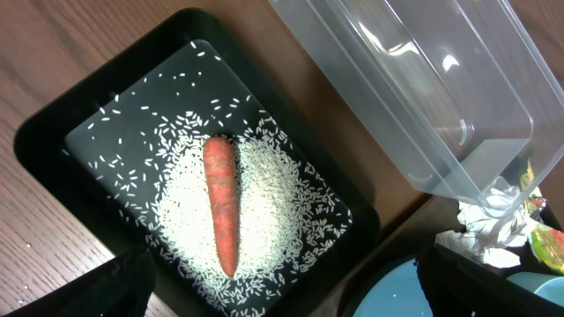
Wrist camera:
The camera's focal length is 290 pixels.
Operator: If the light-blue cup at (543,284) got shoved away from the carrot, would it move to the right from the camera's view?
Robot: yes
Operator: Copying the photo's arrangement of the carrot and the light-blue cup onto a shelf, which side would the carrot occupy, left or right?
Robot: left
